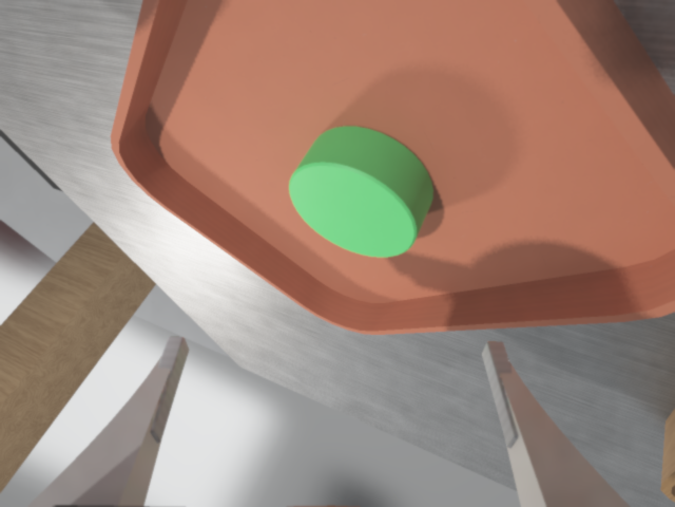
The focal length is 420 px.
Operator: How far would I have to move to get from the tray @ <465, 113> to the cylinder @ <362, 191> in a straight line?
1. 4 cm
2. 3 cm
3. 6 cm
4. 2 cm
Robot: 1. 4 cm
Operator: I need to know which is nearer the camera, the spot at pixel <390, 196> or the spot at pixel <116, 247>.
1. the spot at pixel <390, 196>
2. the spot at pixel <116, 247>
Robot: 1. the spot at pixel <390, 196>
Operator: Compare the spot at pixel <428, 417> with the cylinder @ <362, 191>: which one is closer to the camera?
1. the spot at pixel <428, 417>
2. the cylinder @ <362, 191>
Robot: 2. the cylinder @ <362, 191>
Operator: Would you say the tray @ <465, 113> sits under 20 cm away from the camera?
1. Yes
2. No
Robot: 1. Yes
Operator: Can you measure the spot at pixel <513, 25> to the spot at pixel <390, 196>?
1. 6 cm
2. 11 cm
3. 21 cm
4. 40 cm
Robot: 1. 6 cm
Operator: What distance separates the spot at pixel <513, 25> from the camera?
1. 7 cm
2. 15 cm
3. 10 cm
Robot: 3. 10 cm
Operator: For this image, determine the depth of the spot at pixel <409, 317>.
1. 38 cm
2. 23 cm
Robot: 2. 23 cm
